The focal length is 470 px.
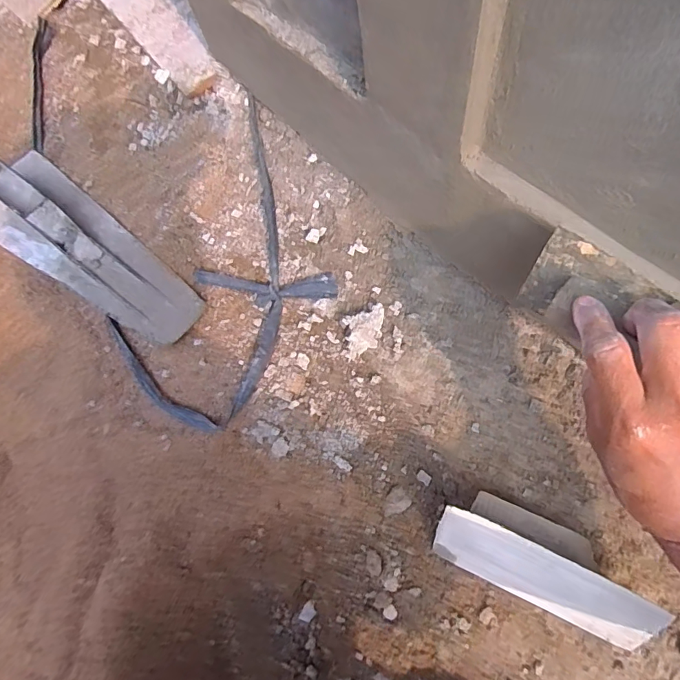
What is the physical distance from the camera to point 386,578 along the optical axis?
422 mm

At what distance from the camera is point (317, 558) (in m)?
0.446

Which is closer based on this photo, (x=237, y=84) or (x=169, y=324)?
(x=169, y=324)

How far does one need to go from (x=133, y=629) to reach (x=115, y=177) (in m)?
0.448

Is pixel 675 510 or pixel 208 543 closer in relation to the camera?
pixel 675 510

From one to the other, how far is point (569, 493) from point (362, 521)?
18.3cm

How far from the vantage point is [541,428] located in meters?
0.417

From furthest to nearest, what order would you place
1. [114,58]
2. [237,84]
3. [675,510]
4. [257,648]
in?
[114,58] > [237,84] > [257,648] > [675,510]

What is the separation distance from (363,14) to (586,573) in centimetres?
40.8

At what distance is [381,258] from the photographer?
47.9cm

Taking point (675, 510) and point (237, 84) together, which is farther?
point (237, 84)

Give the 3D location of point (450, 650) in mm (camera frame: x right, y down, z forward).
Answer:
(95, 263, 409)

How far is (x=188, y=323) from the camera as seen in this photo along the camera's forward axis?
476 mm

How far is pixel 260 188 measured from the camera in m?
0.524

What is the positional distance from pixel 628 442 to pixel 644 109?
0.163 m

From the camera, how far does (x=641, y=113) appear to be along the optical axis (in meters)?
0.216

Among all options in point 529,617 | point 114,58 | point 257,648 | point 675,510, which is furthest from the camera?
point 114,58

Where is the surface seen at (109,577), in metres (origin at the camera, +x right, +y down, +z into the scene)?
(-0.199, 0.206, 0.438)

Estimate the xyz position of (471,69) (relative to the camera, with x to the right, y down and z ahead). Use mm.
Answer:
(74, -151, 255)

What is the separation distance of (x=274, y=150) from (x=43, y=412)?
355 millimetres

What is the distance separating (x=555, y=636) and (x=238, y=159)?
55.5 cm

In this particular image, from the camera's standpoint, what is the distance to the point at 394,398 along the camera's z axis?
1.520ft

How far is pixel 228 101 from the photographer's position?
0.539 m
